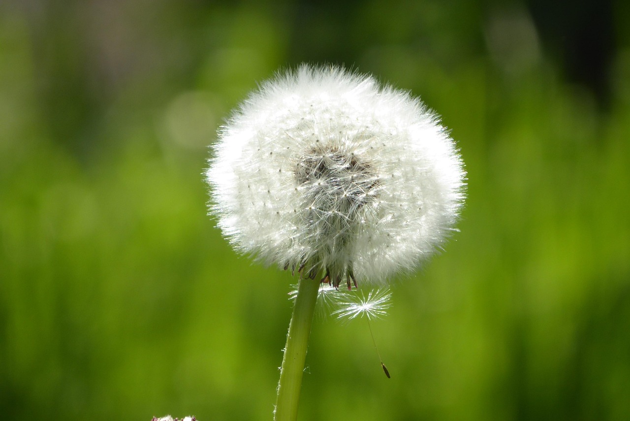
* **width of the dandelion seed located at (334,177):** 44 millimeters
* **depth reading for the dandelion seed located at (334,177):** 155 millimeters
